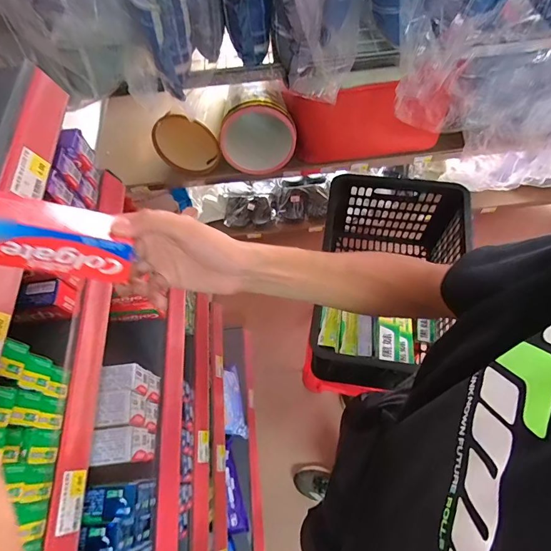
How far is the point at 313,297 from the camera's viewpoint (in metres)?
0.39

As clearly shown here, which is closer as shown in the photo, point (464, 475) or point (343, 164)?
point (464, 475)

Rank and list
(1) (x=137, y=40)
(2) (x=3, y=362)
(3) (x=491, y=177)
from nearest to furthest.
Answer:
(2) (x=3, y=362) → (1) (x=137, y=40) → (3) (x=491, y=177)

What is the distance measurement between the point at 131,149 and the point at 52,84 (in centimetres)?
98.2

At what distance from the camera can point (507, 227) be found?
5.366 feet

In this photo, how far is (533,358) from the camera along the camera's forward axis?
24.2cm

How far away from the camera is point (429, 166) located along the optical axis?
4.926 feet

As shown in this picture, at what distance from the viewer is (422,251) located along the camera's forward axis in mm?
1119

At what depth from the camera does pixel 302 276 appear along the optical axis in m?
0.37

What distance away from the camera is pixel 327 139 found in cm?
121.0

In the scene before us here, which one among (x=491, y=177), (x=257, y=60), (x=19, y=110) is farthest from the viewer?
(x=491, y=177)

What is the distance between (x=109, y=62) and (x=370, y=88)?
0.66m

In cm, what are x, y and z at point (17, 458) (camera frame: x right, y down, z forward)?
(-25.5, 18.1, 36.7)

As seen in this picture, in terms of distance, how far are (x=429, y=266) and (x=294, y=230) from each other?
3.958 ft

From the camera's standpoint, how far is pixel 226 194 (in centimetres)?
160.9

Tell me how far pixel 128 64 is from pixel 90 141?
52.8cm

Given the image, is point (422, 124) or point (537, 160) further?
point (537, 160)

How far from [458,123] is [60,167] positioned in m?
0.93

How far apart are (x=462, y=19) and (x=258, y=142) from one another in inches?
26.34

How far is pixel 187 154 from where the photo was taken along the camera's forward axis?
126.1 cm

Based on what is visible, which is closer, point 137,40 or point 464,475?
point 464,475

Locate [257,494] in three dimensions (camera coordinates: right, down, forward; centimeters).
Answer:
(-5.6, 71.6, 118.9)

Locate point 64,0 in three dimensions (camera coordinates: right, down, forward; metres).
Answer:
(-0.411, -0.535, 0.733)
